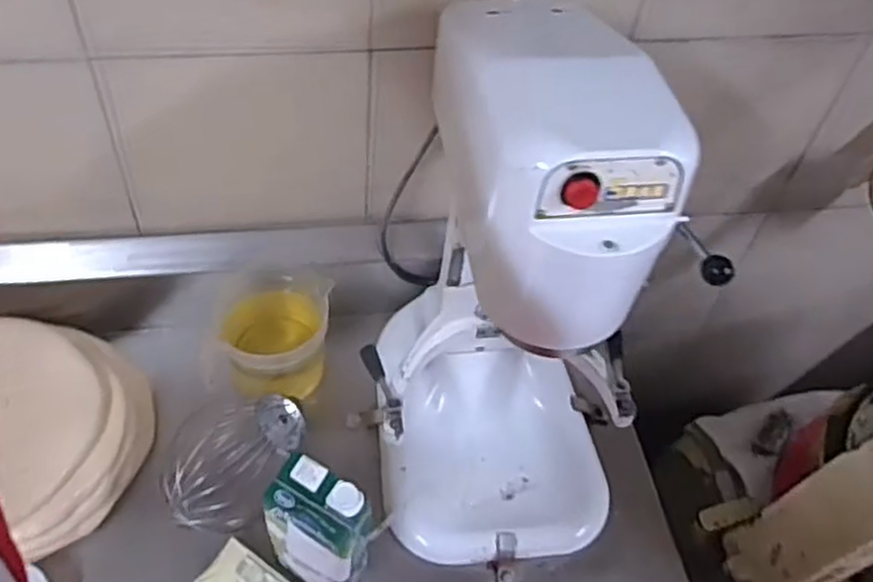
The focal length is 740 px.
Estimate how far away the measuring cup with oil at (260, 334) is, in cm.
96.8
